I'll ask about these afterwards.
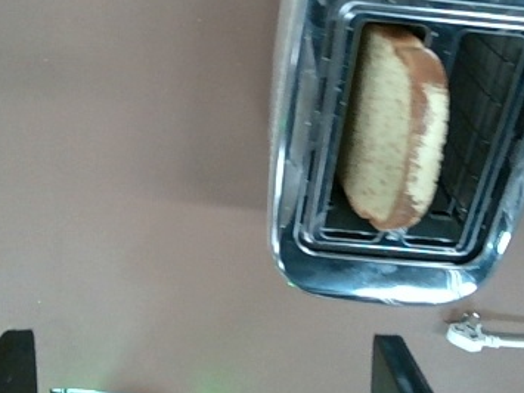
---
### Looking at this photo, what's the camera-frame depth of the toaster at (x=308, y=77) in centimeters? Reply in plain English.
It's about 30.5 centimeters away.

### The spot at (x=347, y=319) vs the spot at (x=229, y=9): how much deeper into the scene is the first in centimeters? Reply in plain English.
That's about 19.1 centimeters.

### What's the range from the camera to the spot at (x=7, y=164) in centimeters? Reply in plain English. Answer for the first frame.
Looks like 54.2 centimeters.

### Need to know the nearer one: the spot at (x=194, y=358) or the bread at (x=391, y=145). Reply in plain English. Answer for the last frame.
The bread at (x=391, y=145) is the nearer one.

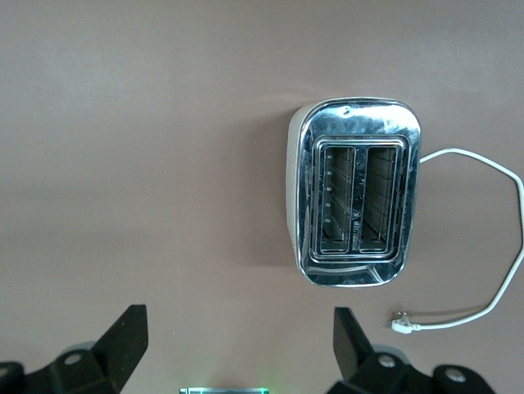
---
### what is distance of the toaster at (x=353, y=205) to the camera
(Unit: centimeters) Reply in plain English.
Roughly 40.7 centimeters from the viewpoint.

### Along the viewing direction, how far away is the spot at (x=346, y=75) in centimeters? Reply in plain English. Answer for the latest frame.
Its depth is about 53.2 centimeters.

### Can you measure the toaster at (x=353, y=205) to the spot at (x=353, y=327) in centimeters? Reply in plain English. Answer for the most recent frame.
~29.4 centimeters

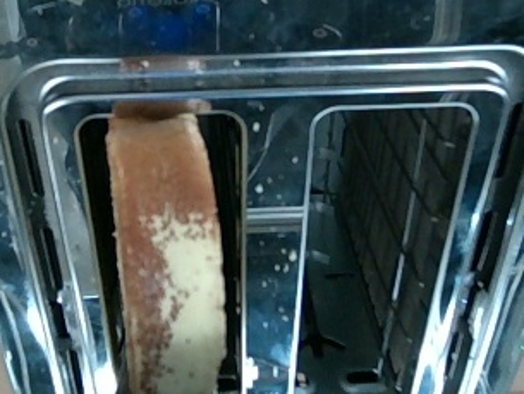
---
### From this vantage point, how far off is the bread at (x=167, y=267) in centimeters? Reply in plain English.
Estimated at 11.8 centimeters.

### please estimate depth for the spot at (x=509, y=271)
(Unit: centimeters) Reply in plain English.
Maybe 18.2 centimeters.

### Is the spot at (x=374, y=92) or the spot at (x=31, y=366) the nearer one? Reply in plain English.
The spot at (x=374, y=92) sits closer.

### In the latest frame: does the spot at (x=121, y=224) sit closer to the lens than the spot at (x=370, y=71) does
yes

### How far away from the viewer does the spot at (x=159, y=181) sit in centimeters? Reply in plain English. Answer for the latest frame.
12.2 centimeters.

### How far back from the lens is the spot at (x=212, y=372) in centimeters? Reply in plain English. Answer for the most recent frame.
Somewhere near 13.1 centimeters.

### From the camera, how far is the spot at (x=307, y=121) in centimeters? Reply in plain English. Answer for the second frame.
About 37.5 centimeters from the camera.

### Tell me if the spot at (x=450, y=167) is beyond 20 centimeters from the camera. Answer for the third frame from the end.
yes

